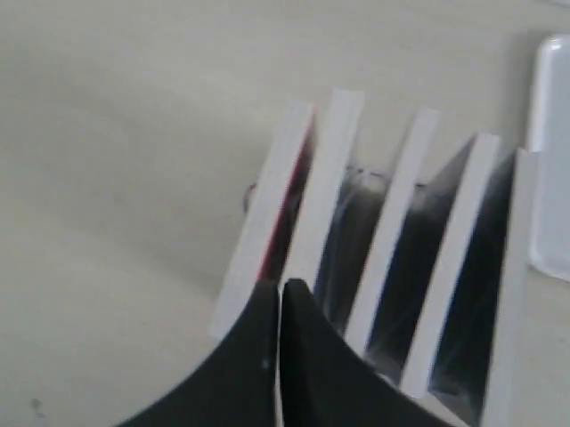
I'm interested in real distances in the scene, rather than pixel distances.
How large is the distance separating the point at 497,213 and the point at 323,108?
0.954 ft

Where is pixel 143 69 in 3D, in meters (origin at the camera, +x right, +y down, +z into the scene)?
(-0.173, -0.157, 0.546)

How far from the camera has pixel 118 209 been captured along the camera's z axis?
497 millimetres

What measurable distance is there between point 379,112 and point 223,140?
0.178 m

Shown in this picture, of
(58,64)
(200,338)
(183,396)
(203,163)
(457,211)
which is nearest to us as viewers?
(183,396)

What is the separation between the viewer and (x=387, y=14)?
527 mm

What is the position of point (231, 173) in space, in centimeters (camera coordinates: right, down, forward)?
(-5.9, -2.6, 49.0)

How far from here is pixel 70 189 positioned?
512 millimetres

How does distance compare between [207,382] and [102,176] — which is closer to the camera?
[207,382]

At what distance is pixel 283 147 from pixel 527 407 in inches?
13.03

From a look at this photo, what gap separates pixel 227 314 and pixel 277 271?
0.044 m

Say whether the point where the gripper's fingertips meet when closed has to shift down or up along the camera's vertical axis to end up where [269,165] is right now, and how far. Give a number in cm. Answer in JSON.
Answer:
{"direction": "up", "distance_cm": 5.0}

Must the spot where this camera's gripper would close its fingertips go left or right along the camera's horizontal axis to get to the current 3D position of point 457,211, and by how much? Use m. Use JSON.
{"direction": "right", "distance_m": 0.091}

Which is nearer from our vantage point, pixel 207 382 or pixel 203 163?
pixel 207 382

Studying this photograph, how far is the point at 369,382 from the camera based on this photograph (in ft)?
0.234

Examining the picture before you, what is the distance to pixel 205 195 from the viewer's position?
487 mm

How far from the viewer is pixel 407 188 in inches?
9.41

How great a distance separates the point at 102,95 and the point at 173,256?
227mm

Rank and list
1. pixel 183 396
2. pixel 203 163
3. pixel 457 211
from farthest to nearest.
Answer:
pixel 203 163 > pixel 457 211 > pixel 183 396

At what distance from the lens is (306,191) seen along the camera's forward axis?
24.6 centimetres

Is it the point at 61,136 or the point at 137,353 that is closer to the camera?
the point at 137,353

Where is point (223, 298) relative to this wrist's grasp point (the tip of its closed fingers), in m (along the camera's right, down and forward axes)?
(-0.032, 0.024, 0.119)

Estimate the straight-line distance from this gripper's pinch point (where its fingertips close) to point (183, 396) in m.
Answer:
0.055

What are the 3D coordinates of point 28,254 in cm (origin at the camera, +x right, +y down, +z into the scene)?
(-28.7, 6.6, 49.8)

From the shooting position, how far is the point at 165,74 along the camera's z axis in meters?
0.540

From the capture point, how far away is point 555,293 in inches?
16.18

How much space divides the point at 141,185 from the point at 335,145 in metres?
0.316
